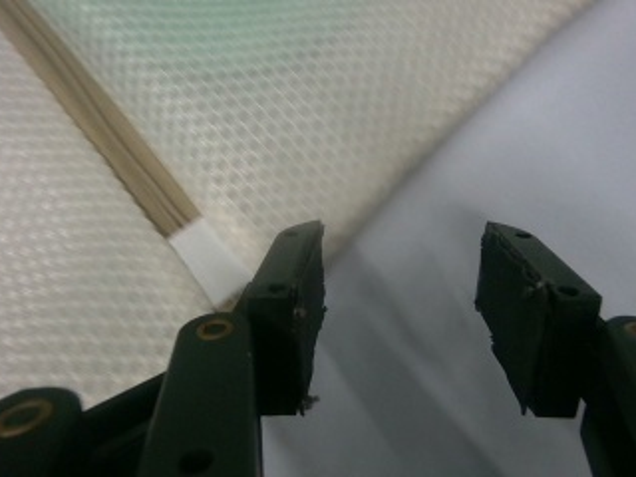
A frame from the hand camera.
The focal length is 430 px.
distance from point (179, 28) to point (539, 136) (m) ... 0.122
camera depth of point (535, 195) (m) ... 0.125
point (70, 193) range from camera (m) ... 0.135
